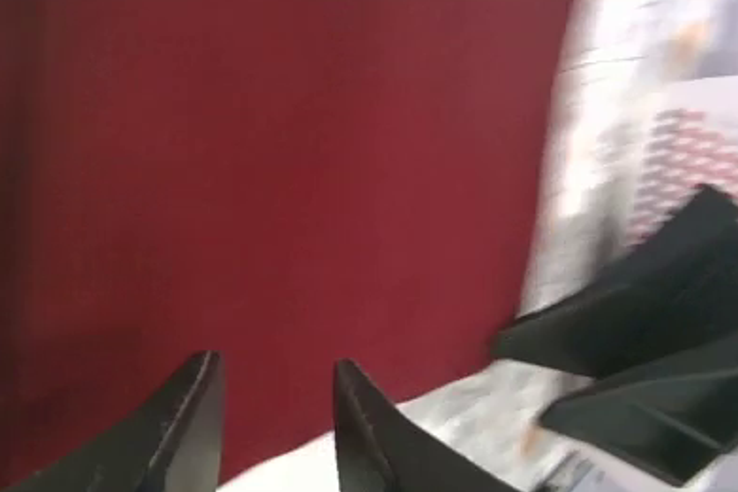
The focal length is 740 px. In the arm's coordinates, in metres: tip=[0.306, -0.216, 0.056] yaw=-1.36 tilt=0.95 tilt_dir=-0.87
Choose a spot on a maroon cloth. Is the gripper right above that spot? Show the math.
Maroon cloth: pixel (258, 46)
Spot straight below the gripper: (130, 304)
Gap right in the image ≈ 0.046 m
Gap up in the image ≈ 0.052 m
Image right, in the arm's axes = (cos(yaw), sin(yaw)) = (cos(-1.36), sin(-1.36)) = (0.209, -0.978)
Image up, in the arm's axes = (-sin(yaw), cos(yaw)) = (0.978, 0.209)
Move = gap right × image right + gap up × image up = 0.046 × (0.209, -0.978) + 0.052 × (0.978, 0.209) = (0.060, -0.034) m
Target = tip + move = (0.306, -0.216) + (0.060, -0.034) = (0.366, -0.250) m
Length of the move = √(0.060² + (-0.034)²) = 0.069 m
Lined up (within 0.02 m)? 0.069 ≥ 0.02, so no
